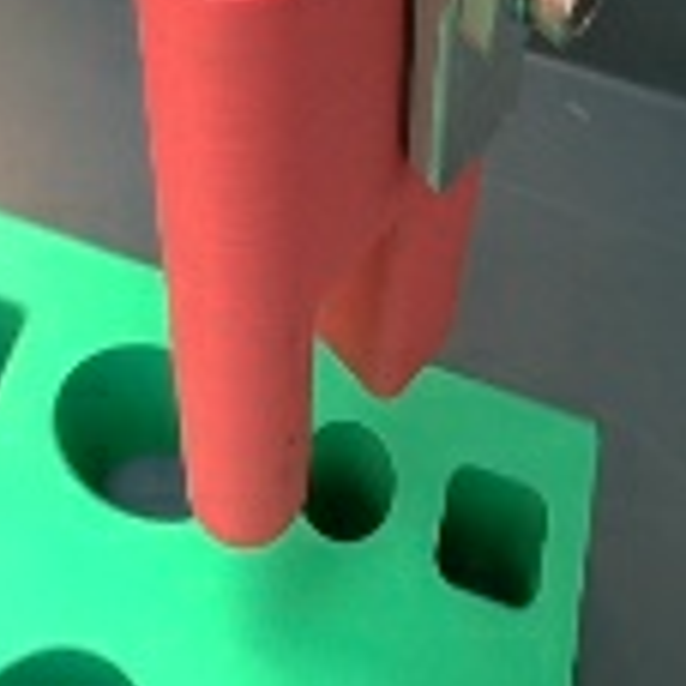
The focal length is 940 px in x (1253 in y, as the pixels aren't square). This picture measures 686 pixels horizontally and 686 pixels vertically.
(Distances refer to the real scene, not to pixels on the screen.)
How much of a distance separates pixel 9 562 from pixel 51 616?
0.016 meters

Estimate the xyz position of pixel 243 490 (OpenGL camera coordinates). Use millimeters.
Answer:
(-17, -18, -158)

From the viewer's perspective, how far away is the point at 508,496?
258 millimetres

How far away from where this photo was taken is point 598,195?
35.7 cm

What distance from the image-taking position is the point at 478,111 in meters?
0.126

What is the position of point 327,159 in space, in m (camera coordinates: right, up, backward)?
(-0.002, 0.018, -0.119)

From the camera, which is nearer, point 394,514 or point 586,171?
point 394,514

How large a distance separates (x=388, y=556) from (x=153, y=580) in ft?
0.194

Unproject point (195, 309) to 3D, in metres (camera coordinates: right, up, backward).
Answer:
(-0.021, 0.004, -0.131)

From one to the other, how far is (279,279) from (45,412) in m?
0.149

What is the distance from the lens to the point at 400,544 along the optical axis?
24.4 centimetres

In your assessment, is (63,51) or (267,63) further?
(63,51)

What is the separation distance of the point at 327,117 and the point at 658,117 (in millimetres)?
294

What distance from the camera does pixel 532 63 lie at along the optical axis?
0.384m

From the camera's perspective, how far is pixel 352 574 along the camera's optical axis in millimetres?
240

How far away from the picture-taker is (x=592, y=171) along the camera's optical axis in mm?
362

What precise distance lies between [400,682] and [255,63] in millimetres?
155

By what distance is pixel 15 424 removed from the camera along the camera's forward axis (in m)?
0.253

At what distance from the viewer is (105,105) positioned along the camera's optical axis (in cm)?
36.6

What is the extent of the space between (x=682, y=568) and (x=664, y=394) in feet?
0.155

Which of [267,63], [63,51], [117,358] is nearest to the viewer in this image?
[267,63]

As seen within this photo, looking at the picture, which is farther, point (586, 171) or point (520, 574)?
point (586, 171)

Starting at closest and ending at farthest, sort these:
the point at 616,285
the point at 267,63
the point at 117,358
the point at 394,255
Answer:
the point at 267,63
the point at 394,255
the point at 117,358
the point at 616,285
